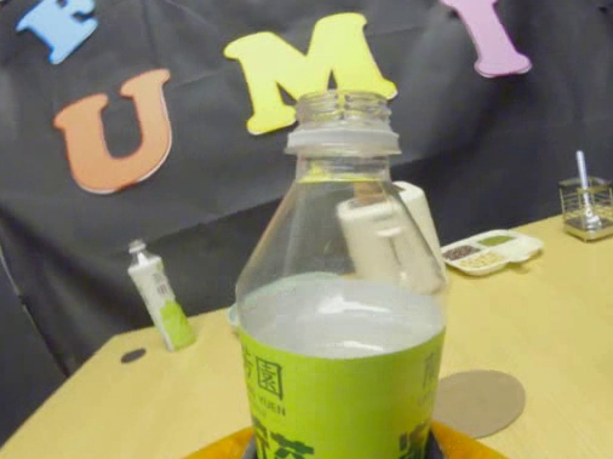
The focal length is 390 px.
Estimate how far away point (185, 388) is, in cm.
47.2
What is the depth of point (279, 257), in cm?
10.6
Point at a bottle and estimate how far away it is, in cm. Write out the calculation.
Location: (342, 282)
Edges: (239, 326), (442, 334)
Apparent span = √((442 − 239)² + (334 − 326)²) = 203 px
Physical span ≈ 5.6 cm
Distance from the camera = focal length × physical span ÷ apparent span = 390 × 5.6 ÷ 203 = 10.8 cm
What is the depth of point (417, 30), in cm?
74.0
